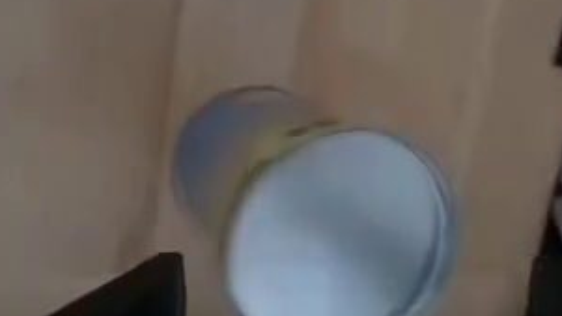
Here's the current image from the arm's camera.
What depth would a depth sensor at the camera report for the spot at (488, 264)?
A. 0.299m B. 0.075m C. 0.150m D. 0.038m
Answer:
A
I'd like the distance from the camera to the spot at (378, 154).
A. 0.021m B. 0.079m C. 0.041m D. 0.153m
Answer:
D
Tell me which of the spot at (547, 156) and the spot at (269, 180) sits nearer to the lens.
A. the spot at (269, 180) B. the spot at (547, 156)
Answer:
A
Which lies at the greater depth: the spot at (465, 275) or the spot at (238, 262)?
A. the spot at (238, 262) B. the spot at (465, 275)
Answer:
B
